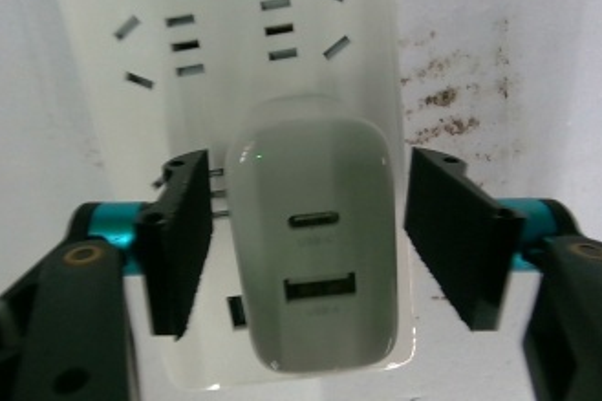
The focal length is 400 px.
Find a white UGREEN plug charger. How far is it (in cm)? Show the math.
Pixel: (306, 165)
Opposite edges: (234, 241), (394, 225)
Size in the image = sqrt((394 - 234)^2 + (241 - 225)^2) = 161 px
True size ≈ 3.5 cm
Depth = focal length * true size / size in the image = 400 * 3.5 / 161 = 8.7 cm
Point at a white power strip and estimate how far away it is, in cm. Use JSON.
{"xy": [204, 39], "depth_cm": 10.5}
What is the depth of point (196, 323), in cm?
12.9
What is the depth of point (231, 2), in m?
0.10
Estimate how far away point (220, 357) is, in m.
0.13
